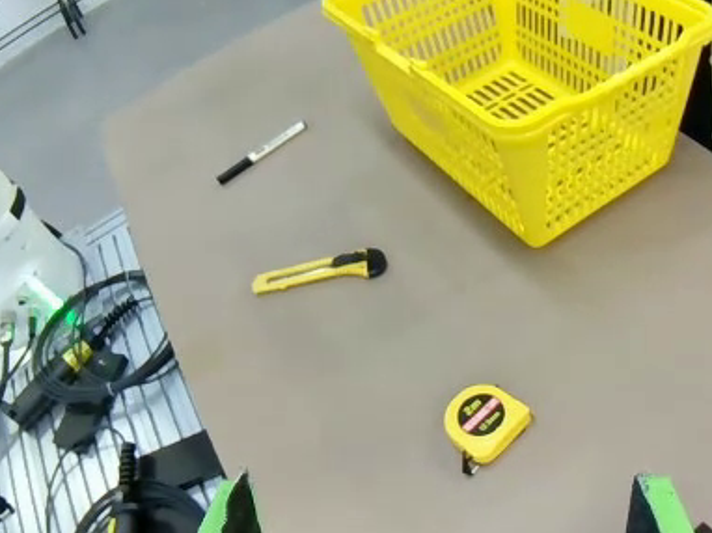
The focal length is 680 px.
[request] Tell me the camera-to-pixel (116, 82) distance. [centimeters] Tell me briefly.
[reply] Somewhere near 312.2 cm.
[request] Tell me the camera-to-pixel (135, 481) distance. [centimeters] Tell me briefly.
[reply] Somewhere near 74.3 cm.
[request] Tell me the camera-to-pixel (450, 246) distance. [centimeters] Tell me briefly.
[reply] Somewhere near 67.7 cm.
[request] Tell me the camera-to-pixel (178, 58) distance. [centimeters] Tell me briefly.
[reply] Somewhere near 307.1 cm.
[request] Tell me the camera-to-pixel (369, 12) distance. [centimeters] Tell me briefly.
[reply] Somewhere near 74.1 cm.
